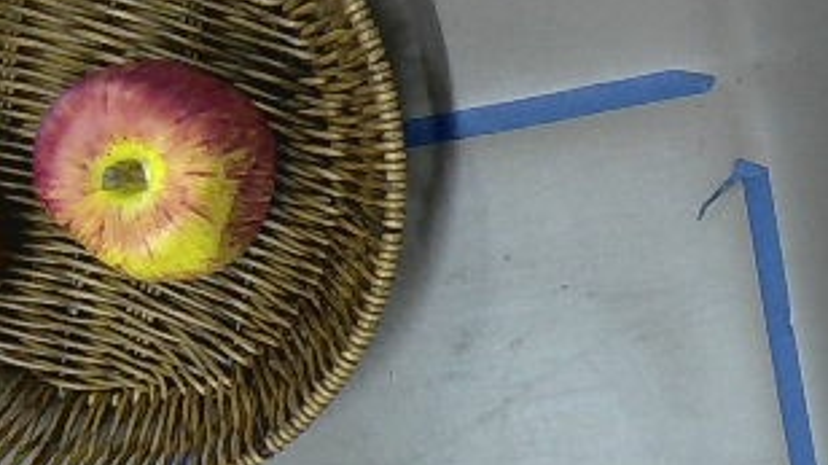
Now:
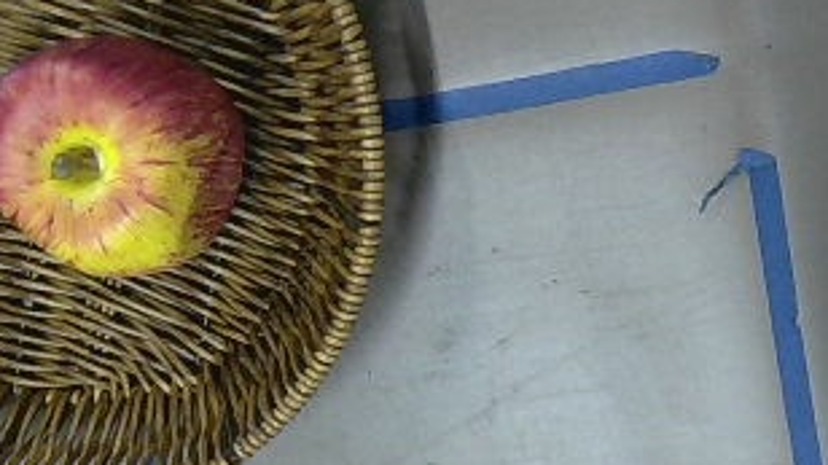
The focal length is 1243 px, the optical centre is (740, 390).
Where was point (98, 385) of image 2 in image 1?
[137, 387]
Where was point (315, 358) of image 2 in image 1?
[342, 357]
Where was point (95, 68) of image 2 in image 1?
[143, 88]
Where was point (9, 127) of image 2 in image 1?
[65, 142]
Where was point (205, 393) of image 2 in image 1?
[238, 394]
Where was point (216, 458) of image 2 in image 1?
[248, 452]
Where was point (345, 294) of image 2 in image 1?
[370, 296]
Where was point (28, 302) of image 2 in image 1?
[73, 310]
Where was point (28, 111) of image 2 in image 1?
[82, 128]
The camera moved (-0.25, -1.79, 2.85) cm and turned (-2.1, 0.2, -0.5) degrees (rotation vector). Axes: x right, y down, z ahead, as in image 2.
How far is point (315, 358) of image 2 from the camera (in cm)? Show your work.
Match in image 1: (342, 357)
Lens distortion: small
With the camera's turn undone = (342, 357) rotated by (2.1, -0.2, 0.5) degrees = (337, 308)
Disparity in y = 308 − 358 = -50 px
Pixels from centre = 308 − 390 = -82 px
Depth = (focal length × move down − pixels from centre × move ahead) / disparity = (1243 × (-1.79) − (-82) × 2.85) / (-50) = (-2224.97 − (-233.7)) / (-50) = -1991.27 / (-50) = 39.8 cm
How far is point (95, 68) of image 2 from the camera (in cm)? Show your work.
Match in image 1: (143, 88)
Lens distortion: small
With the camera's turn undone = (143, 88) rotated by (2.1, -0.2, 0.5) degrees = (135, 33)
Disparity in x = 135 − 95 = 40 px
Pixels from centre = 135 − 740 = -605 px
Depth = (focal length × move right − pixels from centre × move ahead) / disparity = (1243 × (-0.25) − (-605) × 2.85) / 40 = (-310.75 − (-1724.25)) / 40 = 1413.5 / 40 = 35.3 cm
